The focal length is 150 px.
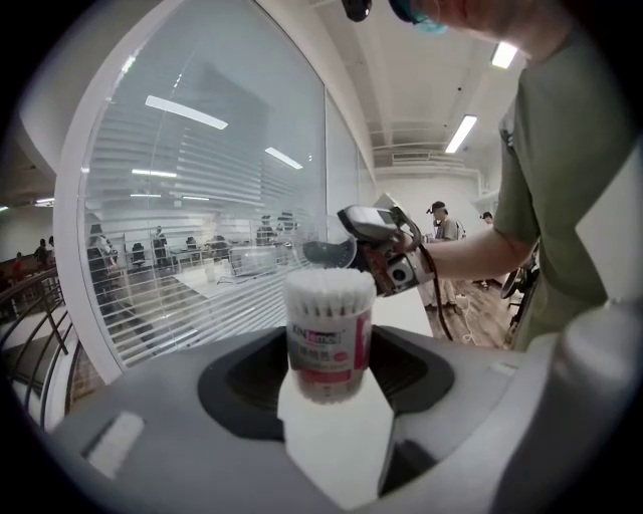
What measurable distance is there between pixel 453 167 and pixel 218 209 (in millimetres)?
4555

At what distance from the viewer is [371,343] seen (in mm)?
77

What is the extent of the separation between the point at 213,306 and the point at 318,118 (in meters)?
1.192

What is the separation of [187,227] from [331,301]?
433 mm

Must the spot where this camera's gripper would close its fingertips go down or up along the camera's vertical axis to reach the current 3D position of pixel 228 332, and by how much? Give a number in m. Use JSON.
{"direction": "down", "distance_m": 0.198}

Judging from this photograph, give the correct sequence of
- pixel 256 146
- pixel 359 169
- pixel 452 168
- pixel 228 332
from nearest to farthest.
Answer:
pixel 228 332
pixel 256 146
pixel 359 169
pixel 452 168

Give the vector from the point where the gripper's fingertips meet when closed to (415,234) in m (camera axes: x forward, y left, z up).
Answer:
(0.069, -0.112, 0.080)

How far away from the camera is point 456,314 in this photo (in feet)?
5.610

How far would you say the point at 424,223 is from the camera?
3.453 metres

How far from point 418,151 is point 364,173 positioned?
1.907 meters

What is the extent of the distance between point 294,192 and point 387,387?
755 millimetres

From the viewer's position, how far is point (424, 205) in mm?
3433

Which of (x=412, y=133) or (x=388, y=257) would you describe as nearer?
(x=388, y=257)

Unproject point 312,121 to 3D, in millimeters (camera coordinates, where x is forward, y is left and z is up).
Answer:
(756, 66, 823)

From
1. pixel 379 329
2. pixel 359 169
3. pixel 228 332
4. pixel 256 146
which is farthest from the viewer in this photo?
pixel 359 169

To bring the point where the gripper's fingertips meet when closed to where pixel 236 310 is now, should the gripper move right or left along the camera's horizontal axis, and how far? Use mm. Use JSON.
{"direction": "left", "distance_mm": 296}

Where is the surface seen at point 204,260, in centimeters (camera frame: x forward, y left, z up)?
(35.4, 32.8, -1.6)

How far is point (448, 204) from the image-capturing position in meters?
3.215

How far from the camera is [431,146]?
101.99 inches

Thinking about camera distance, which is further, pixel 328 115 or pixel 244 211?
pixel 328 115

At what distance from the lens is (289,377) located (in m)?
0.322

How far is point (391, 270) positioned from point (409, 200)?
13.961ft

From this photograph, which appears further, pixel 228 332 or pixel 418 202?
pixel 418 202

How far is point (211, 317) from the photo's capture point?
365mm

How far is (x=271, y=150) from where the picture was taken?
525 mm

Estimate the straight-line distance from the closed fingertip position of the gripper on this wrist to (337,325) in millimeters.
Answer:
52

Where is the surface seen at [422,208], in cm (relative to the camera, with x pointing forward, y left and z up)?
(345.3, -257.6, 121.9)
